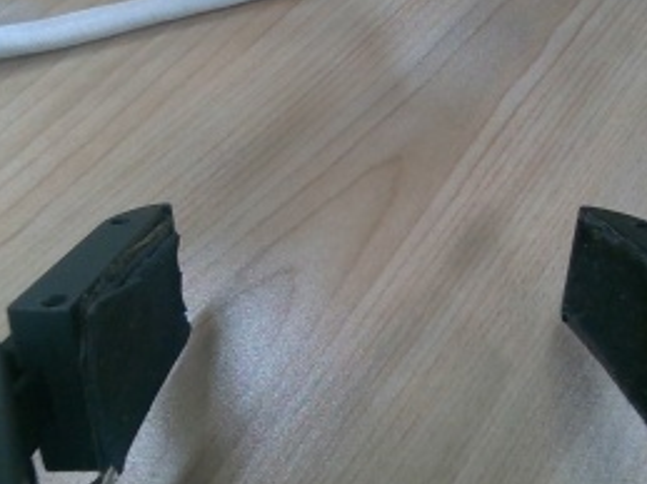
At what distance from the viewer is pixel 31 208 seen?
0.427ft

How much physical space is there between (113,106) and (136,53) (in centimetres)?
1.9

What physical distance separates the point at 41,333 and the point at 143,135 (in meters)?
0.081

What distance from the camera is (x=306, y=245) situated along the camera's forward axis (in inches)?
4.99

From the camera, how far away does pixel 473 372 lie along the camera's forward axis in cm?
11.4

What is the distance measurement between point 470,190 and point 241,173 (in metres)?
0.057

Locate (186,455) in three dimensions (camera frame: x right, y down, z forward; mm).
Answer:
(-27, 42, 107)

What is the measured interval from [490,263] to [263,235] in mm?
53

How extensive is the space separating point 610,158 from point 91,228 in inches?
5.15

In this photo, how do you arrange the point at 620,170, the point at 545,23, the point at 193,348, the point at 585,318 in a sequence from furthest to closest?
the point at 545,23
the point at 620,170
the point at 193,348
the point at 585,318

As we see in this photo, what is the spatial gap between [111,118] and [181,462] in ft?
0.287

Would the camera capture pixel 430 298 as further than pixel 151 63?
No

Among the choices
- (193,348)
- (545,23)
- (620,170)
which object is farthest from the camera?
(545,23)

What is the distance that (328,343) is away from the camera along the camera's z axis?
0.117 m

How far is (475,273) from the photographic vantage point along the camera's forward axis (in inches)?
4.89

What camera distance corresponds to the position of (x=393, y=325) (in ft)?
0.389

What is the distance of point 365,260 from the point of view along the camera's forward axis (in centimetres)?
12.5

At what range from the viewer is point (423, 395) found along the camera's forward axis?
112 mm

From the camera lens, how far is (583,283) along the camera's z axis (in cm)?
9.4

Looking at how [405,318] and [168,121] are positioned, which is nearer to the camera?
[405,318]

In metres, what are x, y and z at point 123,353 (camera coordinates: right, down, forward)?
(-0.029, 0.016, 0.079)

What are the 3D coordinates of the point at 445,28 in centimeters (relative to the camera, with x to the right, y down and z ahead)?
(3.6, -6.2, 15.7)

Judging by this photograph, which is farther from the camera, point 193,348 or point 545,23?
point 545,23
